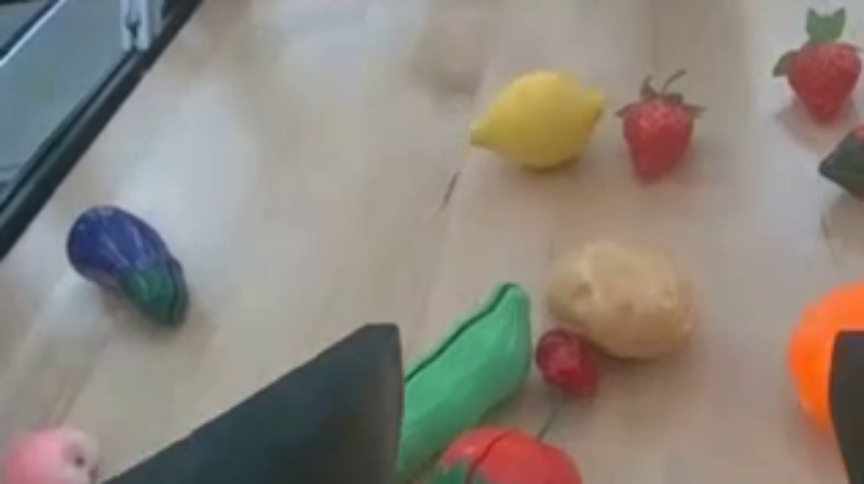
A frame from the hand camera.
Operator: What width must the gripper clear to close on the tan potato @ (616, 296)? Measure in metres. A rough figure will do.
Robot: 0.05 metres
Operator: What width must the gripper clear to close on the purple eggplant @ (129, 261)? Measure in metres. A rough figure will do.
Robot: 0.03 metres
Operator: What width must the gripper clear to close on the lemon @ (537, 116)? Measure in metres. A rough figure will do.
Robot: 0.05 metres
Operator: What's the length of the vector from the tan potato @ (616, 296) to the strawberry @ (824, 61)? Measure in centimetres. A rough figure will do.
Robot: 18 centimetres
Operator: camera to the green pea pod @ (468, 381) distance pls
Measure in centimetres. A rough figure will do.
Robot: 30 centimetres
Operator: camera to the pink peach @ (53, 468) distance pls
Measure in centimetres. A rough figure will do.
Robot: 31 centimetres
